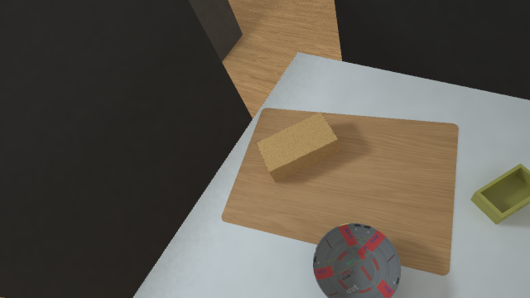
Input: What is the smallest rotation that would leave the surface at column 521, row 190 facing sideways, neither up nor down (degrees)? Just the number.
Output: 90
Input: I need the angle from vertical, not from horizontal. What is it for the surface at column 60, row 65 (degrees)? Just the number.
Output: 0
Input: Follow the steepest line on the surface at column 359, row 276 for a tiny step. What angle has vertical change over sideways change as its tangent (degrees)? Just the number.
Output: 0
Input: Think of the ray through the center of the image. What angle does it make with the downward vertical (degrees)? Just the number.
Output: 35
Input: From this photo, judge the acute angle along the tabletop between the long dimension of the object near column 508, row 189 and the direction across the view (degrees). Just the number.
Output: 27
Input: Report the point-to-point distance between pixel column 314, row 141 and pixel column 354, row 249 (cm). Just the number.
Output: 21.4
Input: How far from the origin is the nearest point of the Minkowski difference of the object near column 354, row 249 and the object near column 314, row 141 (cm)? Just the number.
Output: 15.6
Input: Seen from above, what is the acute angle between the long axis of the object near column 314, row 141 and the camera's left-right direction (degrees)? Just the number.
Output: 20
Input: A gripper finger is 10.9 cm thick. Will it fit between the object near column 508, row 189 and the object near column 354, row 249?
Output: Yes
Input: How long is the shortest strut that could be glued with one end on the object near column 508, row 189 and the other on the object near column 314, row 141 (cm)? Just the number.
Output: 24.2
